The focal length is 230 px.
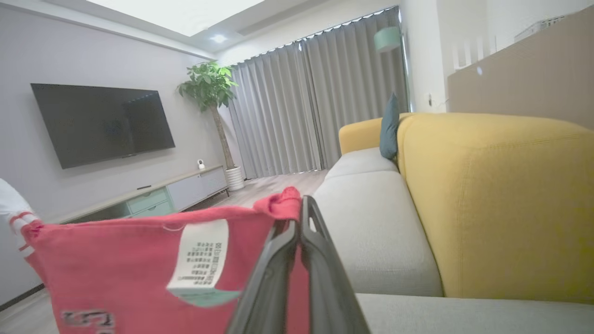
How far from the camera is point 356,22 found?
3.30 m

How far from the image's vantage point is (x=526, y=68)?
65.0cm

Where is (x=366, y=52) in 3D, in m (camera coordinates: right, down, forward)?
(1.028, -1.972, 3.356)

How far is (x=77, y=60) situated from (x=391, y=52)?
3752 millimetres

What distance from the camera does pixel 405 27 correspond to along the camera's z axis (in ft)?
9.39

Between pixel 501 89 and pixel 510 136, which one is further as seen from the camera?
pixel 501 89

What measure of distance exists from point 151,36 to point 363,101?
3.07 meters

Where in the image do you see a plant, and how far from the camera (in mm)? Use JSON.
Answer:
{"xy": [209, 88], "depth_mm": 3331}

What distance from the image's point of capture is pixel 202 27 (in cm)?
314.6

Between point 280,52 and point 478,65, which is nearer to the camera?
point 478,65

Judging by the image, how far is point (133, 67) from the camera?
2659 mm

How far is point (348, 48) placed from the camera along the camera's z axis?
341.8 centimetres

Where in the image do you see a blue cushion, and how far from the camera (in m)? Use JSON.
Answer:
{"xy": [390, 125], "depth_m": 1.753}

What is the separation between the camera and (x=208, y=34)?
345.3cm

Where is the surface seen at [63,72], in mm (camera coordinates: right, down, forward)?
(-2176, -1053, 2009)

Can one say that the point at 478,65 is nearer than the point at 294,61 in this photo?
Yes

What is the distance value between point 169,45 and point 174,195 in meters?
2.20

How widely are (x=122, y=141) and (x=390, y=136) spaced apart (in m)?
2.66

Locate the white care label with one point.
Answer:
(200, 255)

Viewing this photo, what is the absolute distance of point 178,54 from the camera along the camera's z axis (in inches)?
130.23

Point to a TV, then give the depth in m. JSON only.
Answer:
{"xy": [102, 123], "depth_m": 2.235}

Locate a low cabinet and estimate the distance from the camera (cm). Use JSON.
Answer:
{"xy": [153, 200], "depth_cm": 236.4}
